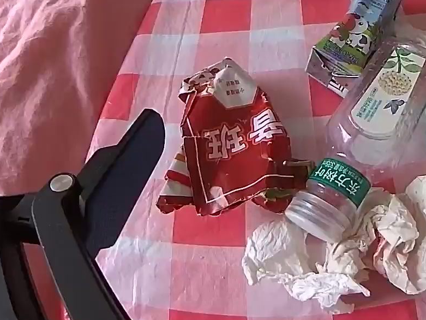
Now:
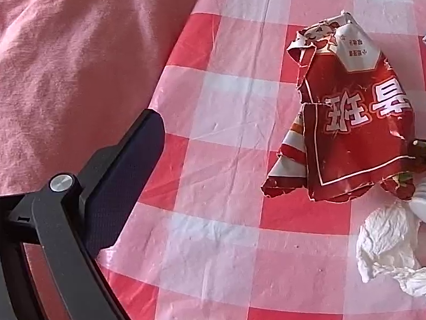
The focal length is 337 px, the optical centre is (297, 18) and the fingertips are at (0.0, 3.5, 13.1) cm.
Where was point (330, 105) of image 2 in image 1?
[209, 137]
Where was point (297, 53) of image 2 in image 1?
[184, 98]
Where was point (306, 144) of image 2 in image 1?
[189, 169]
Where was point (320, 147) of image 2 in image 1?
[204, 172]
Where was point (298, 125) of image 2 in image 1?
[181, 155]
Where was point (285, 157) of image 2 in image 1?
[170, 180]
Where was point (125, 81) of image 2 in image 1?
[69, 134]
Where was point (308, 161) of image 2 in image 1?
[192, 183]
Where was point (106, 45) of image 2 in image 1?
[52, 107]
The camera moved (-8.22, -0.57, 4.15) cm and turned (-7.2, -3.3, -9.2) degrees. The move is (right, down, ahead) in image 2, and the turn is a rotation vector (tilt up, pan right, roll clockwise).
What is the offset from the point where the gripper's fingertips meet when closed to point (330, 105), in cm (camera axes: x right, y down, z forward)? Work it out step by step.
Same point in image 1: (209, 137)
Lens distortion: too large to triangulate
Estimated depth ≈ 20.0 cm
Right of the camera = (x - centre x) × depth / focal length = (330 - 297) × 20.0 / 337 = 2.0 cm
Down from the camera = (y - centre y) × depth / focal length = (105 - 18) × 20.0 / 337 = 5.2 cm
From the fingertips = (right, down, depth) - fingertips = (2.0, 5.2, 20.0) - (0.0, 3.5, 13.1) = (2.0, 1.7, 6.9) cm
Between the fingers? no
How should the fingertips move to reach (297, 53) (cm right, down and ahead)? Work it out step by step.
Same point in image 1: (184, 98)
Lens distortion: too large to triangulate
Estimated depth ≈ 22.5 cm
Right of the camera = (x - centre x) × depth / focal length = (297 - 297) × 22.5 / 337 = 0.0 cm
Down from the camera = (y - centre y) × depth / focal length = (53 - 18) × 22.5 / 337 = 2.3 cm
From the fingertips = (right, down, depth) - fingertips = (0.0, 2.3, 22.5) - (0.0, 3.5, 13.1) = (0.0, -1.2, 9.4) cm
Between the fingers? no
